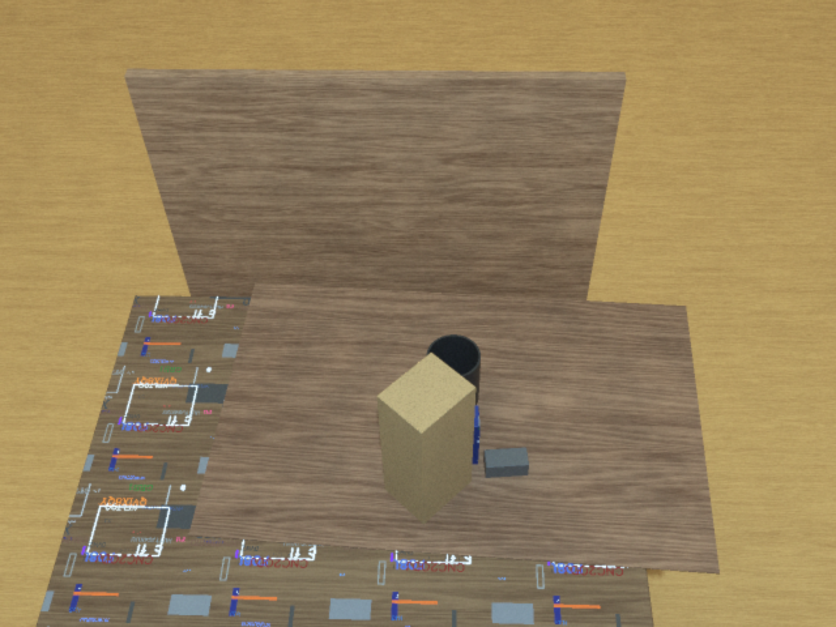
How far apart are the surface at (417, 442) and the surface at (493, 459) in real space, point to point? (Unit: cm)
20.1
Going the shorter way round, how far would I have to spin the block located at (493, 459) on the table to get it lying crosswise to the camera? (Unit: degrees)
3
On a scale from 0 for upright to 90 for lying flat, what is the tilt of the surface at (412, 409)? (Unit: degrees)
90
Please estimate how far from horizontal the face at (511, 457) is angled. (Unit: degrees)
0
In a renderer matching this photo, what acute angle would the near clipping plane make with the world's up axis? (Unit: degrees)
50
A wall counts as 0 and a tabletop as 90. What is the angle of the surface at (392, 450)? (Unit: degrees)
0
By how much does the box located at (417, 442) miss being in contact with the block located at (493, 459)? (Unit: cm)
1.9
